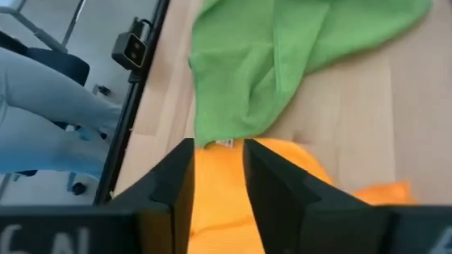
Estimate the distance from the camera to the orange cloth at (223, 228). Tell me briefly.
25.7 centimetres or so.
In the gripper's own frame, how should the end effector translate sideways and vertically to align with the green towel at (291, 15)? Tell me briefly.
You'd move 11.0 centimetres right and 5.1 centimetres up.
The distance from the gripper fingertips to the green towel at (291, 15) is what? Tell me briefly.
The fingertips are 29.3 centimetres from the green towel at (291, 15).
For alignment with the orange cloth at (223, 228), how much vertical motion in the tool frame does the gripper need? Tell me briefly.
14.4 centimetres down in the wrist view.
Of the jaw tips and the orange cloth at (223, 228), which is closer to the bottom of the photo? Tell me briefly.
The orange cloth at (223, 228) is closer to the bottom edge than the jaw tips.
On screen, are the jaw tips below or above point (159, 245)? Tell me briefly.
In the image, the jaw tips are above point (159, 245).
